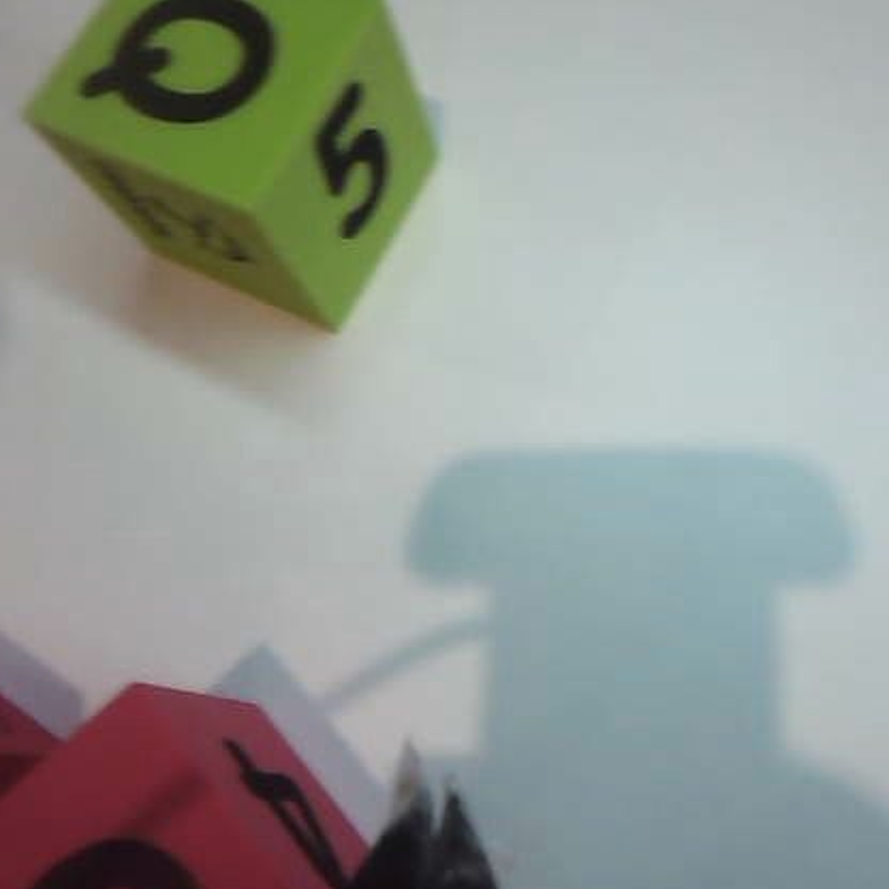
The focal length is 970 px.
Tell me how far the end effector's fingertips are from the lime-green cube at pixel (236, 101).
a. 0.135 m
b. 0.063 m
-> a.
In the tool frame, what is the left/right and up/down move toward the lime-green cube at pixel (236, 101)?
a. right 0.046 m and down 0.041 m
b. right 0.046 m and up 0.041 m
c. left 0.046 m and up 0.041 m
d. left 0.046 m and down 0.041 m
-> c.
